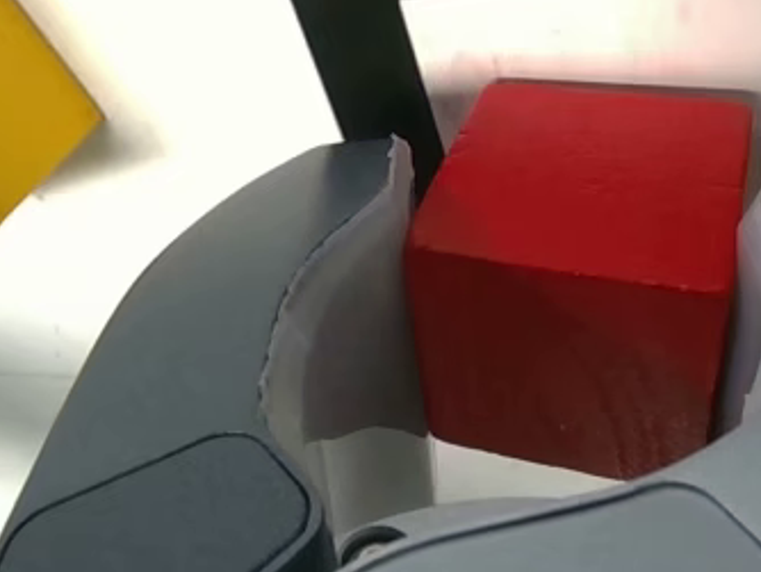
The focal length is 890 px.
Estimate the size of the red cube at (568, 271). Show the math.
Real span ≈ 5.5 cm
Edges: (540, 461), (596, 87)
Apparent span = √((596 - 540)² + (461 - 87)²) = 378 px
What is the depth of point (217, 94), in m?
0.16
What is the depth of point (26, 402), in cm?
25.3
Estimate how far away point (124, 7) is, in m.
0.15
